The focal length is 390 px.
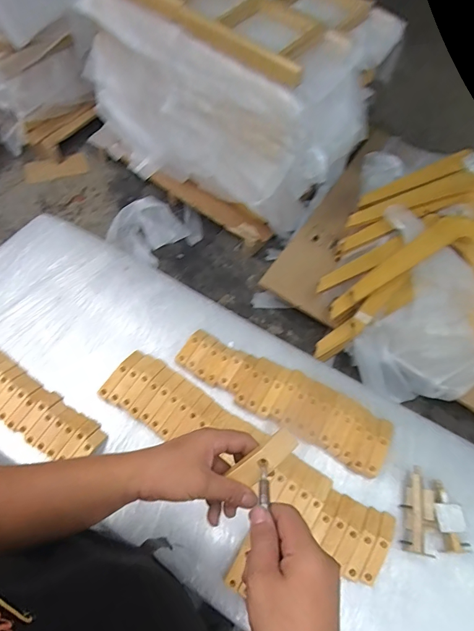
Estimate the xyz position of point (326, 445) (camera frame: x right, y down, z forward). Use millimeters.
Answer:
(170, 253, 761)

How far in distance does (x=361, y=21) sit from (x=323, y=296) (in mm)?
1001

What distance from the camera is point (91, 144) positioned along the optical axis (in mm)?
1988

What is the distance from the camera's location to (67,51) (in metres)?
1.756

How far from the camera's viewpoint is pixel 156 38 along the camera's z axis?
147.5 centimetres

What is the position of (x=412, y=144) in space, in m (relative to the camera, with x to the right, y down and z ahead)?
(0.907, -0.887, 2.196)

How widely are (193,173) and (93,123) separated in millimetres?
644

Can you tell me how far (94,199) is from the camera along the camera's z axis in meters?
1.947

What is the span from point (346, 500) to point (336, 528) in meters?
0.056

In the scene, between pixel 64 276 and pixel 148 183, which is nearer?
pixel 64 276

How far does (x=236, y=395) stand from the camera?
2.620ft

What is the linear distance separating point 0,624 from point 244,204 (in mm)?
1641

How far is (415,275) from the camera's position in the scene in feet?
5.239

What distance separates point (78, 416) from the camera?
756 mm

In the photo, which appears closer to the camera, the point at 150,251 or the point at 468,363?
the point at 468,363

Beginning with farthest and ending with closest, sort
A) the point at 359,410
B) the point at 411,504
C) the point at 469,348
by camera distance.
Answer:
1. the point at 469,348
2. the point at 359,410
3. the point at 411,504

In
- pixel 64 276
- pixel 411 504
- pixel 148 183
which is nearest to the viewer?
pixel 411 504

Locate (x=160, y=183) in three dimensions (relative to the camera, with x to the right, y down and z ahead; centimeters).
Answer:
(-38.5, -65.0, 195.2)

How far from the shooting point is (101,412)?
0.764 metres

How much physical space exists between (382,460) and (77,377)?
0.634m

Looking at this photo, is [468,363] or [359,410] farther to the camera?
[468,363]

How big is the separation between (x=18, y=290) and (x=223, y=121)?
1049mm

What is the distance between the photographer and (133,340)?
2.801 ft
